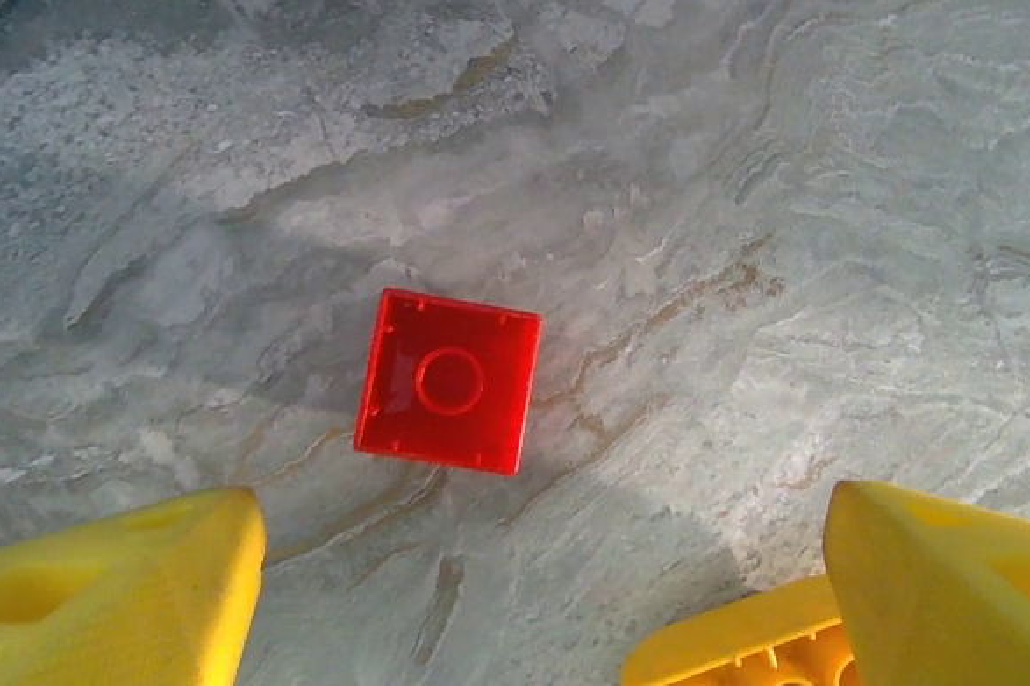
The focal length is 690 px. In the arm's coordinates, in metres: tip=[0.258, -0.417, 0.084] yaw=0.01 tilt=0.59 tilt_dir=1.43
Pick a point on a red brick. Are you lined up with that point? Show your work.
Red brick: at (448, 378)
Where the gripper would land: (521, 475)
Offset right in the image ≈ -0.015 m
Offset up in the image ≈ 0.019 m
Image right, in the arm's axes = (cos(yaw), sin(yaw)) = (cos(0.01), sin(0.01)) = (1.000, 0.010)
Image up, in the arm's axes = (-sin(yaw), cos(yaw)) = (-0.010, 1.000)
Move = offset right × image right + offset up × image up = -0.015 × (1.000, 0.010) + 0.019 × (-0.010, 1.000) = (-0.015, 0.019) m
Goal = tip + move = (0.258, -0.417) + (-0.015, 0.019) = (0.243, -0.398) m
Distance to move = √((-0.015)² + 0.019²) = 0.024 m
Lined up (within 0.02 m)? 0.024 ≥ 0.02, so no
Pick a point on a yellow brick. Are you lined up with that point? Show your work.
Yellow brick: at (734, 655)
Where the gripper would land: (521, 475)
Offset right in the image ≈ 0.042 m
Offset up in the image ≈ -0.034 m
Image right, in the arm's axes = (cos(yaw), sin(yaw)) = (cos(0.01), sin(0.01)) = (1.000, 0.010)
Image up, in the arm's axes = (-sin(yaw), cos(yaw)) = (-0.010, 1.000)
Move = offset right × image right + offset up × image up = 0.042 × (1.000, 0.010) + (-0.034) × (-0.010, 1.000) = (0.042, -0.034) m
Goal = tip + move = (0.258, -0.417) + (0.042, -0.034) = (0.300, -0.451) m
Distance to move = √(0.042² + (-0.034)²) = 0.054 m
Lined up (within 0.02 m)? 0.054 ≥ 0.02, so no
